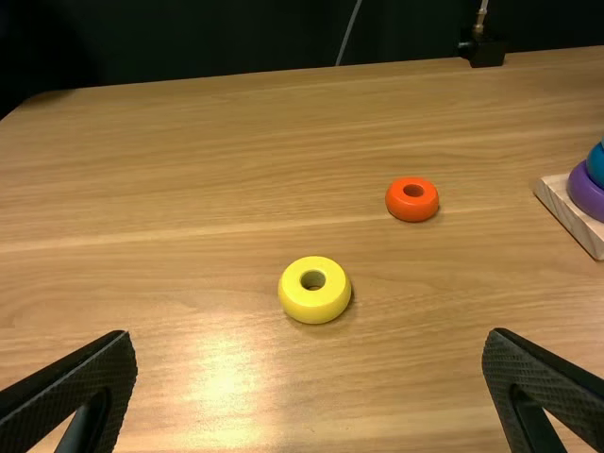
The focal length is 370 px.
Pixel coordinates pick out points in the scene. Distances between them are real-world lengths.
How far is the spot at pixel (35, 272) to the spot at pixel (586, 178)?
42.6 centimeters.
The spot at pixel (35, 272) is how far from the camera?
28.9 centimeters.
What's the distance to the spot at pixel (324, 342) from the camera position?
23.0 centimeters.
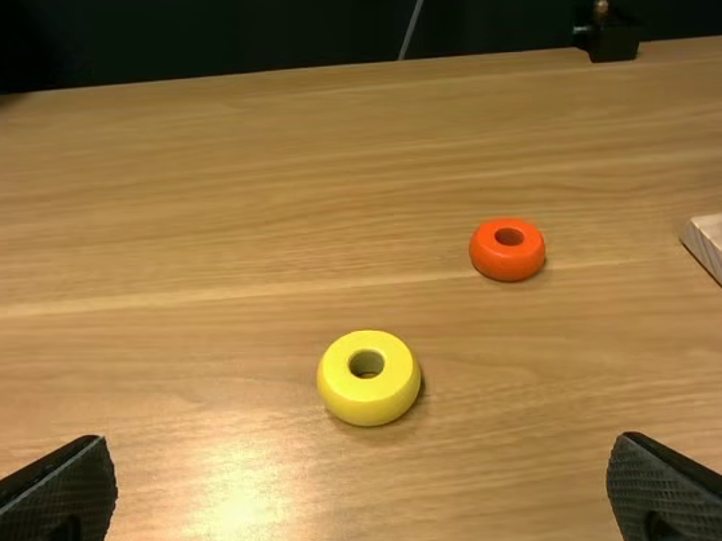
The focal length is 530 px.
How far is the spot at pixel (429, 102) to the spot at pixel (281, 94)?
14.8 centimeters.
The spot at pixel (413, 2) is how far from the camera?
58.1 centimeters.
What's the distance to the spot at pixel (429, 102) from the camera position?
49.3 centimeters.
